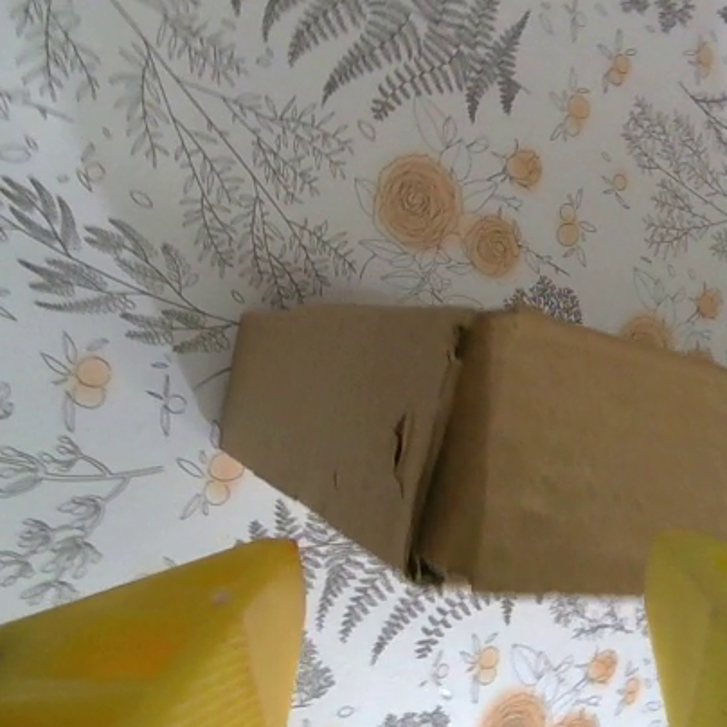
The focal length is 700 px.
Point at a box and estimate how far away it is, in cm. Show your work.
Pixel: (673, 466)
Edges: (624, 594), (632, 341)
Apparent size = √((632 - 624)² + (594 - 341)²) = 253 px
Physical size ≈ 4.8 cm
Distance = focal length · physical size / apparent size = 700 · 4.8 / 253 = 13.3 cm
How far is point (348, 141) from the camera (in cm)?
27.9
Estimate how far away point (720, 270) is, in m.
0.390
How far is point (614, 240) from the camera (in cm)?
35.0
